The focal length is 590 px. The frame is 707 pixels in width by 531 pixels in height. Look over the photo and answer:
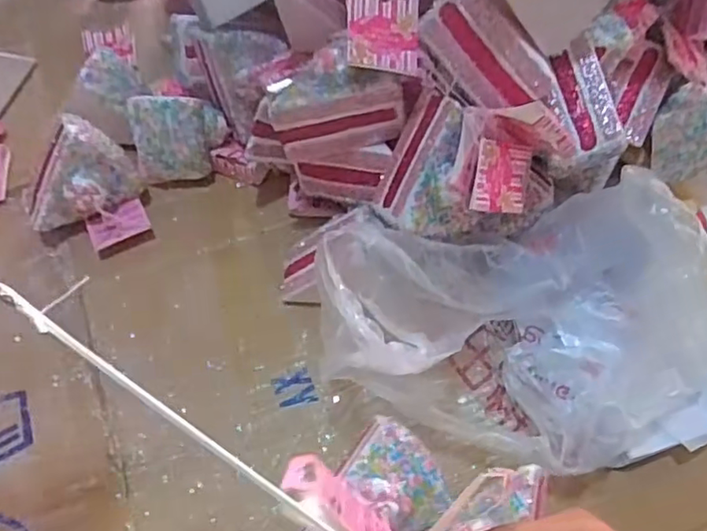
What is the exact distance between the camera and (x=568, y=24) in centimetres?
38.4

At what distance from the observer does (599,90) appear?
0.39 meters

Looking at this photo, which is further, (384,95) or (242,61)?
(242,61)

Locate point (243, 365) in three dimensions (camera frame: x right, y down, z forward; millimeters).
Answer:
(-79, 76, 453)

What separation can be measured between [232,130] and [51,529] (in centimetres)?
33.5

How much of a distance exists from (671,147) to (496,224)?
0.15 m

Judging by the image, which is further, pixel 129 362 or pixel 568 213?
pixel 129 362

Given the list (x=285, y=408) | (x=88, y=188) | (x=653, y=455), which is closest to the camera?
(x=653, y=455)

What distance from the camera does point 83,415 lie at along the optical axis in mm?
442

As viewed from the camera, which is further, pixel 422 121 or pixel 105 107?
pixel 105 107

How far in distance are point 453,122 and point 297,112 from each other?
0.342 feet

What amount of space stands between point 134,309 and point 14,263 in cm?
10.7

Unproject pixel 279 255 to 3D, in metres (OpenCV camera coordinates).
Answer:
(-0.057, -0.006, 0.495)

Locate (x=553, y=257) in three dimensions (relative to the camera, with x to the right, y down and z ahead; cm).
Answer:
(14.2, -0.6, 40.6)

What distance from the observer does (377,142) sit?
0.44m

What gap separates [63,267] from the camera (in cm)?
51.5

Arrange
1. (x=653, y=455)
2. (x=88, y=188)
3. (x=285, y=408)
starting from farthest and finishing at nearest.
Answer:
(x=88, y=188) > (x=285, y=408) > (x=653, y=455)

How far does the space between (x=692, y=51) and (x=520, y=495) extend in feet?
1.28

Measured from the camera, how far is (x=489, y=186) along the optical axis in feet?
1.28

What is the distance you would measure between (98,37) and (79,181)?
21.5 centimetres

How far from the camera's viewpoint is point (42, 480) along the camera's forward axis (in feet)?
1.38

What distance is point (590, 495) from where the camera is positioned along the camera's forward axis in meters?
0.38

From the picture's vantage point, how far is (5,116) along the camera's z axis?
599mm
